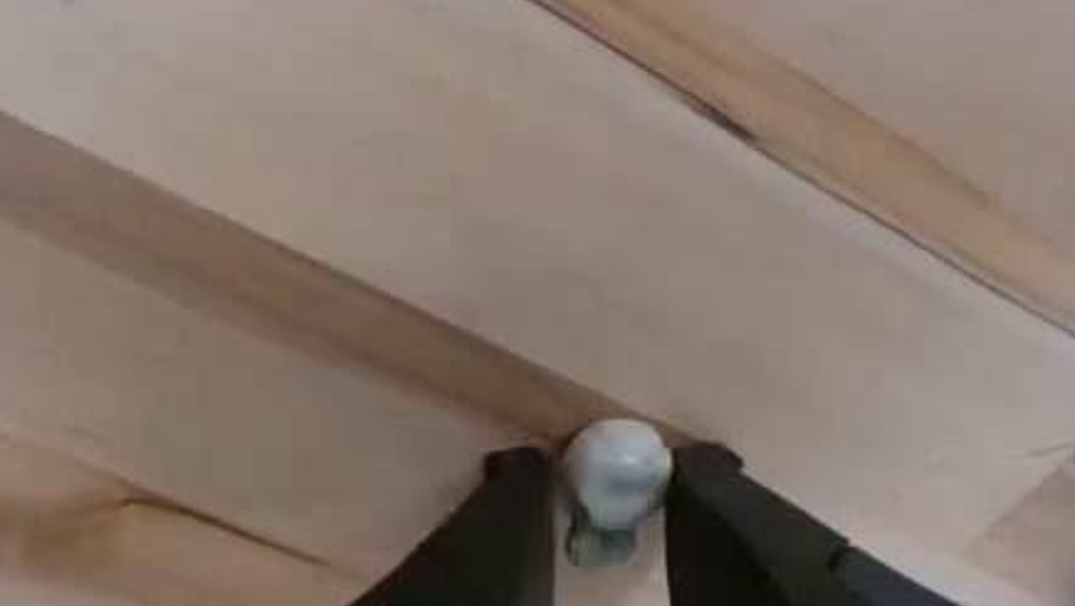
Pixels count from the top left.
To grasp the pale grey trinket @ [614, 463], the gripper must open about 11 mm.
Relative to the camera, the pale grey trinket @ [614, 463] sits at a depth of 85 mm.
